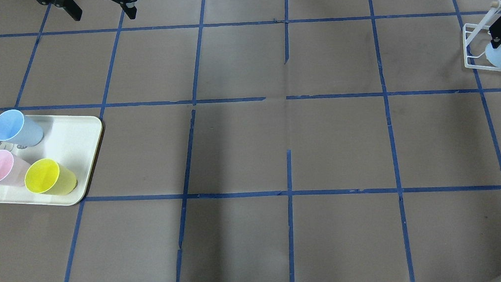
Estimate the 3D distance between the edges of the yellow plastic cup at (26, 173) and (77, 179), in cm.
10.1
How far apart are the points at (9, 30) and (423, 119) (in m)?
1.200
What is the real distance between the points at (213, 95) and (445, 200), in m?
0.604
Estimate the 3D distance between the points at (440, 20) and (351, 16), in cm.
24.2
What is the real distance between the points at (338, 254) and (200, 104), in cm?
48.4
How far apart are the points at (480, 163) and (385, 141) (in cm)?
21.7
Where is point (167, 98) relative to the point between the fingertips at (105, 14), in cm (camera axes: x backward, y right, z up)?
-34.2, -1.1, -13.2
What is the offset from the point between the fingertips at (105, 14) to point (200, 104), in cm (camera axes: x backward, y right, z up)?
-33.3, 7.8, -14.7
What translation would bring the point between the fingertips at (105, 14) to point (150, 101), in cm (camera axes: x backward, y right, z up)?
-34.1, -5.4, -14.0
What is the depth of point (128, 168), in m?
0.831
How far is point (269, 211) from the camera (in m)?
0.770
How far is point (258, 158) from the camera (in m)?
0.826
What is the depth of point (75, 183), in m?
0.809
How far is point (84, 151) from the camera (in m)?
0.851
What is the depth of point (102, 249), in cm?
75.8
